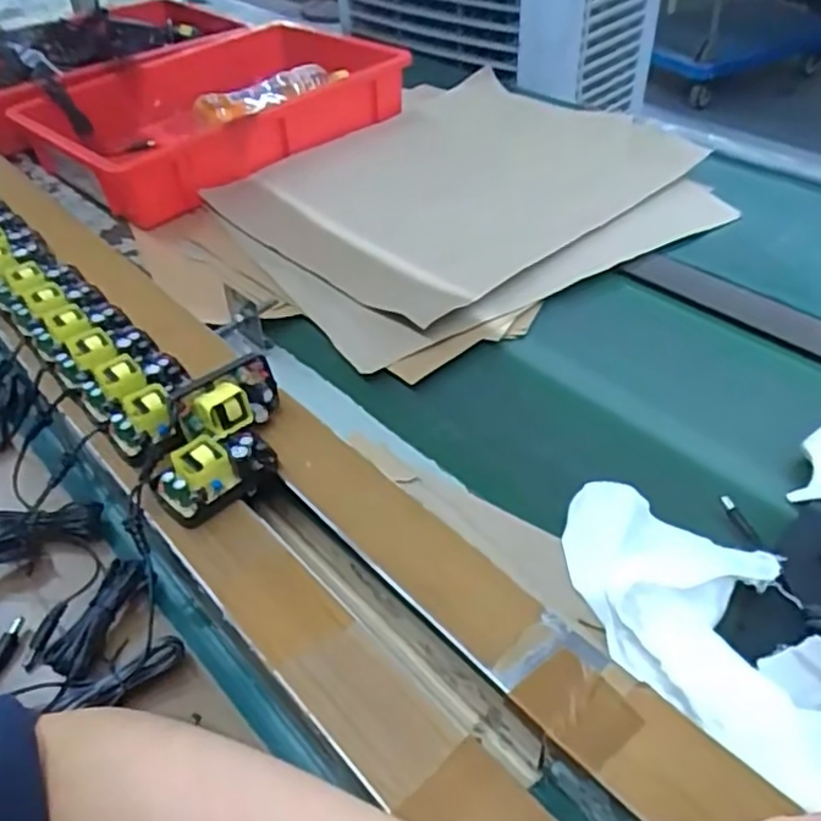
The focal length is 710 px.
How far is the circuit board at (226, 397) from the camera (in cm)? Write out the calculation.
Endpoints: (176, 423), (277, 383)
True size ≈ 6.9 cm
Apparent size = √((277 - 176)² + (423 - 383)²) = 109 px
Depth = focal length · true size / apparent size = 710 · 6.9 / 109 = 44.9 cm
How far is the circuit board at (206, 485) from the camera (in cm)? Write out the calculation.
Endpoints: (159, 503), (266, 443)
True size ≈ 7.4 cm
Apparent size = √((266 - 159)² + (503 - 443)²) = 123 px
Depth = focal length · true size / apparent size = 710 · 7.4 / 123 = 42.7 cm
